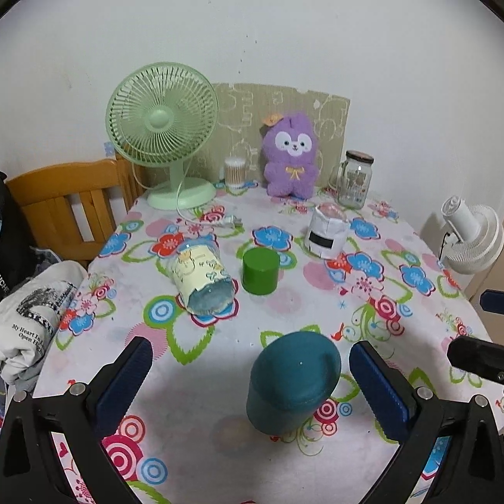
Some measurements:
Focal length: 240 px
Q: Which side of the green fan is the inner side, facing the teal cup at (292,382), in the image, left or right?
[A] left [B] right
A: B
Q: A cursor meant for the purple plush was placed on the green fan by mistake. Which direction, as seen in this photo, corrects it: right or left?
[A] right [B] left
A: A
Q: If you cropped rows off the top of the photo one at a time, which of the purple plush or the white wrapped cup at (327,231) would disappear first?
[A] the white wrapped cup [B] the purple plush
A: B
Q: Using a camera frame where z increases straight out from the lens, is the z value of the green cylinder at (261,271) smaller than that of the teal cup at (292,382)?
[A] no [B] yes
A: A
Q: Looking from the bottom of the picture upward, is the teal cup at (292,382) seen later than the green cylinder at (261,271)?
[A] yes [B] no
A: B
